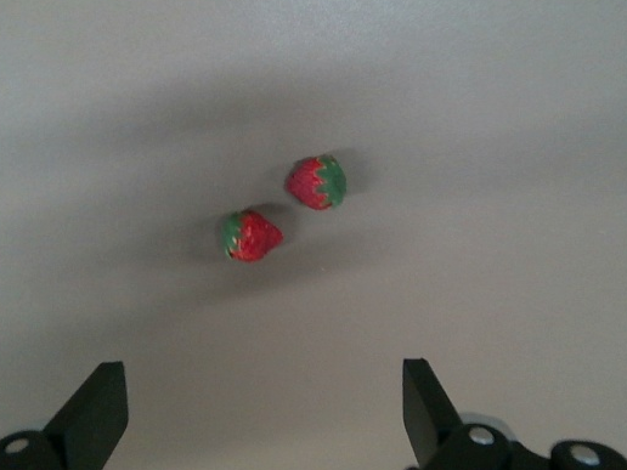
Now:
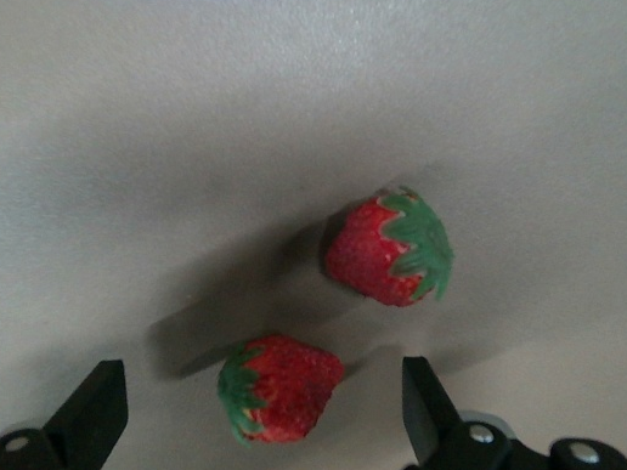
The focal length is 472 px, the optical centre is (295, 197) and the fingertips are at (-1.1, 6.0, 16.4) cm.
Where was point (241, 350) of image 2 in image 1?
[235, 214]
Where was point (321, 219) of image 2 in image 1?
[287, 162]
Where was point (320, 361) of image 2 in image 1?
[272, 229]
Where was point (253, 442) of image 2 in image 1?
[232, 257]
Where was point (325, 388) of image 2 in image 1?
[271, 240]
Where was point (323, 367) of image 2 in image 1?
[273, 232]
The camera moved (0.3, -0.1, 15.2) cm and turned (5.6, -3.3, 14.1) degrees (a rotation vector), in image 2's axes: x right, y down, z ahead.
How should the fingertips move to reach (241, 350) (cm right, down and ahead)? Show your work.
Match in image 1: (235, 214)
Lens distortion: small
Corrected for the turn = (235, 214) rotated by (-5.6, 3.3, -14.1) degrees = (273, 271)
Parallax in y = 271 - 350 = -79 px
Pixels from centre = 271 - 197 = 74 px
Depth = (focal length * move down - pixels from centre * move ahead) / parallax = (472 * (-0.1) - 74 * 15.2) / (-79) = (-47.2 - 1124.8) / (-79) = -1172 / (-79) = 14.8 cm
Right of the camera = (x - centre x) * depth / focal length = (241 - 295) * 14.8 / 472 = -1.7 cm
Down from the camera = (y - centre y) * depth / focal length = (350 - 197) * 14.8 / 472 = 4.8 cm
Offset = (right, down, depth) - fingertips = (-1.7, 4.8, 14.8) - (-1.1, 6.0, 16.4) = (-0.6, -1.2, -1.6) cm
Between the fingers? maybe
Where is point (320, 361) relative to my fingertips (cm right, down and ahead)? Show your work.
Match in image 1: (272, 229)
Lens distortion: small
Corrected for the turn = (272, 229) rotated by (-5.6, 3.3, -14.1) degrees = (313, 277)
Parallax in y = 277 - 361 = -84 px
Pixels from centre = 277 - 197 = 80 px
Depth = (focal length * move down - pixels from centre * move ahead) / parallax = (472 * (-0.1) - 80 * 15.2) / (-84) = (-47.2 - 1216) / (-84) = -1263.2 / (-84) = 15.0 cm
Right of the camera = (x - centre x) * depth / focal length = (320 - 295) * 15.0 / 472 = 0.8 cm
Down from the camera = (y - centre y) * depth / focal length = (361 - 197) * 15.0 / 472 = 5.2 cm
Offset = (right, down, depth) - fingertips = (0.8, 5.2, 15.0) - (-1.1, 6.0, 16.4) = (1.9, -0.8, -1.4) cm
Between the fingers? yes
